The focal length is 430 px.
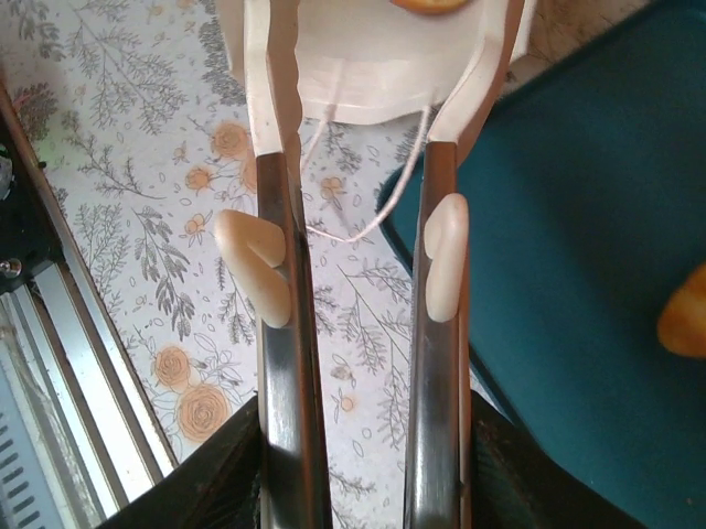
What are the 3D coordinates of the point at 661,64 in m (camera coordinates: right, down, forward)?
(0.204, -0.136, 0.283)

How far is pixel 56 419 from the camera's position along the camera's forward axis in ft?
1.018

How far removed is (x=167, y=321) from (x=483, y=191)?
24.3cm

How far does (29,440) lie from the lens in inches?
12.21

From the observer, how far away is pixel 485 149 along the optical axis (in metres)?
0.292

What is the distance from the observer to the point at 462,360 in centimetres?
7.9

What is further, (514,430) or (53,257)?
(53,257)

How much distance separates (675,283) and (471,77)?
236mm

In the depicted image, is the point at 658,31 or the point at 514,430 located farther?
the point at 658,31

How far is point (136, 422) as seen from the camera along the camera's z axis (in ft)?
0.994

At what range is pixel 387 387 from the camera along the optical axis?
0.280 m

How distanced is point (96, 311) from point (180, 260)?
0.076 m

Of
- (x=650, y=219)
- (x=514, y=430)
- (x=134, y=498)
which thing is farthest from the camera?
(x=134, y=498)

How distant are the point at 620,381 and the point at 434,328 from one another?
23.1 cm

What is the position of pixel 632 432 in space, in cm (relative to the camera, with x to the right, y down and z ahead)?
(16.2, 9.5, 24.7)

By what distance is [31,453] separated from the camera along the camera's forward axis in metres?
0.308

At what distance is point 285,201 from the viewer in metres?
0.093

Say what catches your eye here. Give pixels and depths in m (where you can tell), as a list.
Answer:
- flowered tablecloth (154, 220): 0.331 m
- loose cord handle (407, 174)
- bun (432, 3)
